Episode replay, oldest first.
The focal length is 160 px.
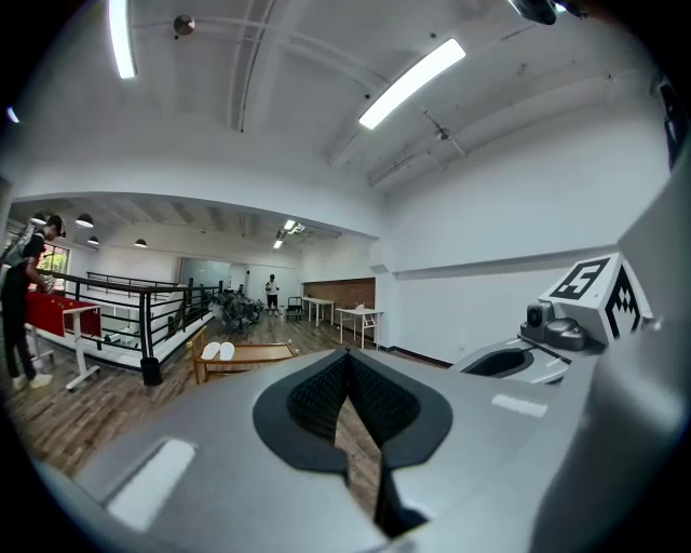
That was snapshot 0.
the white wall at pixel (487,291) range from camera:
1.7 m
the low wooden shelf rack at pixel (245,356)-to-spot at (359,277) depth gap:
3.0 m
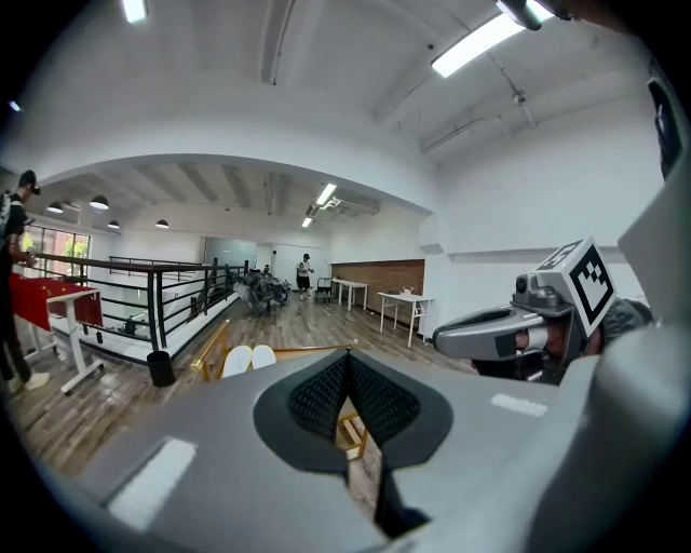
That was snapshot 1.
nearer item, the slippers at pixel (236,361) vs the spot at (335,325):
The slippers at pixel (236,361)
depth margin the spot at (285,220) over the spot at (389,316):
2.1 m
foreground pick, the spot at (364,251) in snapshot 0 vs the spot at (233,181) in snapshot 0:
The spot at (233,181) in snapshot 0
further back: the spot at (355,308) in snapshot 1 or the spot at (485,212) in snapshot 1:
The spot at (355,308) in snapshot 1
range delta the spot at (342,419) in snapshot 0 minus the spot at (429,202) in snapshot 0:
-1.1 m
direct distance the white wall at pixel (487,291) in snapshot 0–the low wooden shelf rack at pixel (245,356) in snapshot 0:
2.6 m
